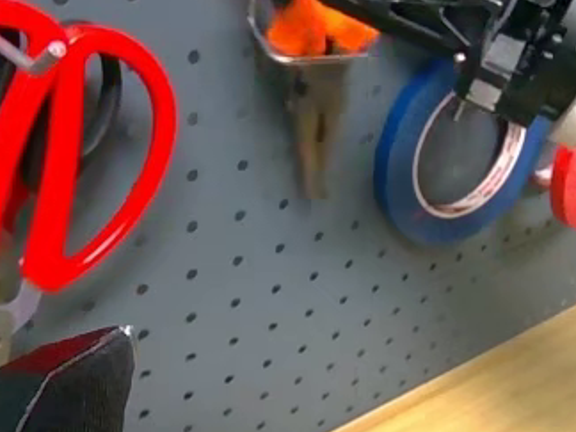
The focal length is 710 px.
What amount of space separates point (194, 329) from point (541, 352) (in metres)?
0.307

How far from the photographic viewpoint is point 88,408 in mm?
85

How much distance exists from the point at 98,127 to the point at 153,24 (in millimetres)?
50

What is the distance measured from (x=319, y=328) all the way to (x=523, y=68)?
225 mm

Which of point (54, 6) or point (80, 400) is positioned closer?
point (80, 400)

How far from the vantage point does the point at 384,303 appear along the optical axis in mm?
413

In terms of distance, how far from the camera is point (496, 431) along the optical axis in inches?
17.78

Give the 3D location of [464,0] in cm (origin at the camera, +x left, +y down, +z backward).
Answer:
(-5.0, -6.0, -20.0)

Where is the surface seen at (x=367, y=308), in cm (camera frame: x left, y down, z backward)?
(-4.6, 5.5, -40.6)

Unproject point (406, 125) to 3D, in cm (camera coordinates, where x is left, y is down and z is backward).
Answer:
(-5.6, -4.2, -33.3)

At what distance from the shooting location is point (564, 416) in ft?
1.539

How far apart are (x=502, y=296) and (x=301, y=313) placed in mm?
194

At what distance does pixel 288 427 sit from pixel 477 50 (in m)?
0.286

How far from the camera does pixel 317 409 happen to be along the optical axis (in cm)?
42.9

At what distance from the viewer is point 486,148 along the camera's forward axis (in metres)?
0.395

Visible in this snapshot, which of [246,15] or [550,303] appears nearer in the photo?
[246,15]

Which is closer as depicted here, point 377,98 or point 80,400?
point 80,400

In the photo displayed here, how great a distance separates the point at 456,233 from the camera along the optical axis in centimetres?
41.4

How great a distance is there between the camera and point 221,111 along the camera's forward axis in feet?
0.945

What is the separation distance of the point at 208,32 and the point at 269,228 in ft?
0.350

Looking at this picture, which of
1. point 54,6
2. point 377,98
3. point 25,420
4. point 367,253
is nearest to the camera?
point 25,420

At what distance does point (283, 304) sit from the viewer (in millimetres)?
373

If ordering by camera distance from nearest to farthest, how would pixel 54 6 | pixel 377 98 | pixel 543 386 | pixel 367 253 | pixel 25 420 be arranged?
pixel 25 420, pixel 54 6, pixel 377 98, pixel 367 253, pixel 543 386
